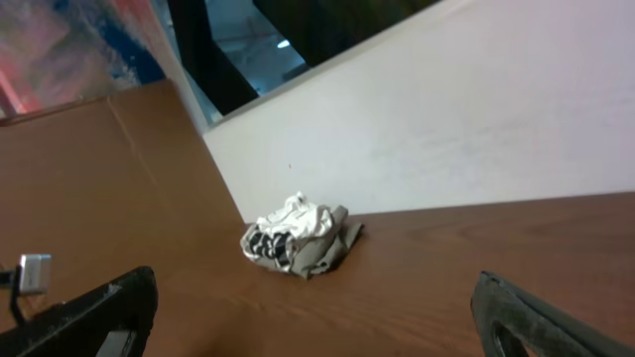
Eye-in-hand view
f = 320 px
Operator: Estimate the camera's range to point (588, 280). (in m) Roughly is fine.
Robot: 0.36
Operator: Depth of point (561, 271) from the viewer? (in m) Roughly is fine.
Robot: 0.39
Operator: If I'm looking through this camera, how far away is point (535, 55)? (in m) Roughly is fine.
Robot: 0.48
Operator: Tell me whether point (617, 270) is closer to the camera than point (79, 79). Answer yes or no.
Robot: Yes
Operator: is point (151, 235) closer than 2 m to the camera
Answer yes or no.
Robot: Yes
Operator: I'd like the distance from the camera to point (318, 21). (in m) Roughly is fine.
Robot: 0.75
